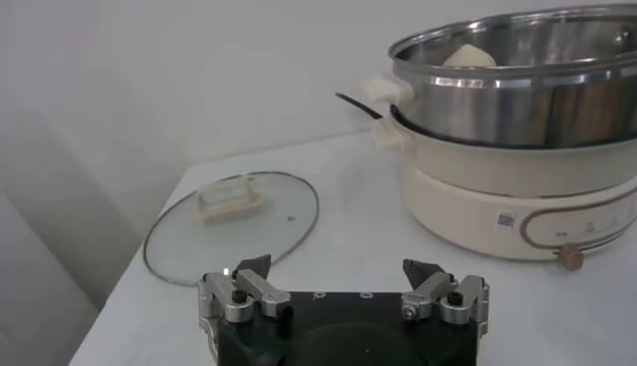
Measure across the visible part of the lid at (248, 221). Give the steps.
Actual size: about 27.3 cm
Opposite edges: (144, 250), (317, 202)
Size in pixels = sqrt((317 - 144)^2 + (250 - 202)^2) = 180 px
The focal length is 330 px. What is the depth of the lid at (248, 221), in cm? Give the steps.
Distance = focal length * actual size / size in pixels = 330 * 27.3 / 180 = 50.0 cm
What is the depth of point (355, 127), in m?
0.725
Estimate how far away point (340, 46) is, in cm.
63.7
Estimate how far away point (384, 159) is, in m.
0.613
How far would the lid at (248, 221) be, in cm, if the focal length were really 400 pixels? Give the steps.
Distance = focal length * actual size / size in pixels = 400 * 27.3 / 180 = 60.7 cm
